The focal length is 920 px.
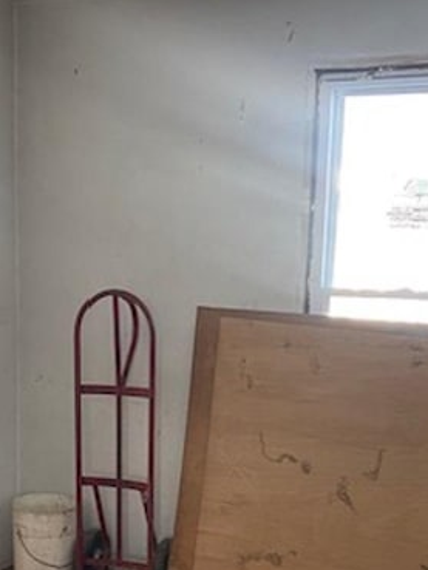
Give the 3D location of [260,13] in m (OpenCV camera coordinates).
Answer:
(0.18, -1.05, 3.80)

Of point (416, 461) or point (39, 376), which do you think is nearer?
point (416, 461)

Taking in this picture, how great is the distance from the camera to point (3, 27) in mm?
4086

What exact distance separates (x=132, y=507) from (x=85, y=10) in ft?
7.06

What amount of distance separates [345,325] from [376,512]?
74cm

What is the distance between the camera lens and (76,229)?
4.10 m

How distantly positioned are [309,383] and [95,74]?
161cm

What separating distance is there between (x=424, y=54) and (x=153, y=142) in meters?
1.13

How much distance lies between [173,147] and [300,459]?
140cm

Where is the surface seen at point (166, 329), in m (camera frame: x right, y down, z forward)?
(-0.21, 0.20, 3.98)

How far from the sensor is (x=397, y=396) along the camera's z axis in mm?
3526

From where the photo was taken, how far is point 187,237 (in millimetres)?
3942

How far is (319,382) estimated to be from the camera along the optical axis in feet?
12.0

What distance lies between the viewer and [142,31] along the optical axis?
13.0ft

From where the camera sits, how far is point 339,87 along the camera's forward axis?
12.2 ft

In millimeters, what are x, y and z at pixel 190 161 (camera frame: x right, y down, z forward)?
(-100, -504, 3925)

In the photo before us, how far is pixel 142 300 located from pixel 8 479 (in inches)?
41.6

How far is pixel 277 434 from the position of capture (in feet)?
12.1

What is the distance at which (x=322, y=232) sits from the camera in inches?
147

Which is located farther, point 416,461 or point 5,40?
point 5,40
